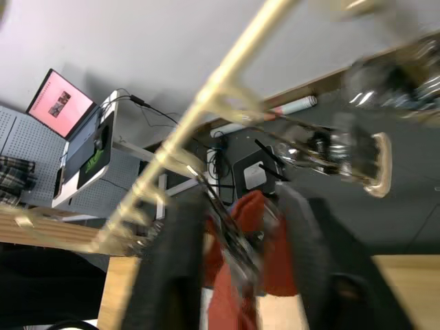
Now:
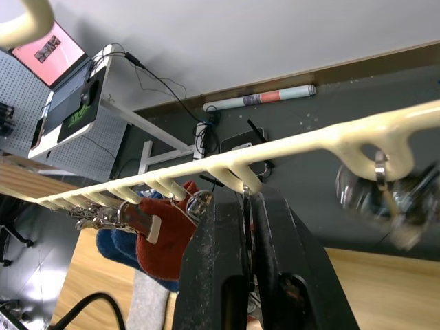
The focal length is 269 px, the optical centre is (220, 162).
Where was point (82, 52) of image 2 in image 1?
[91, 102]
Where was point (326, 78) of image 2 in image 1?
[325, 87]
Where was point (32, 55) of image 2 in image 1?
[47, 111]
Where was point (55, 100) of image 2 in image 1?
[71, 149]
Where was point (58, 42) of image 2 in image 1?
[69, 96]
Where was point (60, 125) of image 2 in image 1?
[78, 172]
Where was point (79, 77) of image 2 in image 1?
[90, 125]
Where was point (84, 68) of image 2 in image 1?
[94, 116]
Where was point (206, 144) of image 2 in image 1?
[218, 168]
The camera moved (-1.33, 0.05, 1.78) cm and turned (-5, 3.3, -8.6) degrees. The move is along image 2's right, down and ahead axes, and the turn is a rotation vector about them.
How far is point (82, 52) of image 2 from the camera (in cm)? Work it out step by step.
Same point in image 1: (91, 102)
Lens distortion: small
Without the rotation = (91, 102) rotated by (5, -3.3, 8.6) degrees = (81, 54)
Disparity in y = 54 − 52 = 2 px, too small to triangulate
Estimated depth ≈ 109.9 cm
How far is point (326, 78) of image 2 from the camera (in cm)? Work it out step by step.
Same point in image 1: (325, 87)
Lens distortion: small
Without the rotation = (325, 87) rotated by (5, -3.3, 8.6) degrees = (322, 79)
Disparity in x = 322 − 326 = -4 px, too small to triangulate
Estimated depth ≈ 109.7 cm
